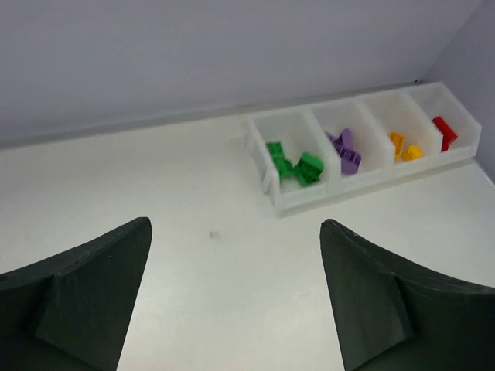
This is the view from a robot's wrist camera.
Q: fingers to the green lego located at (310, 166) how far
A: Something like 42.7 centimetres.
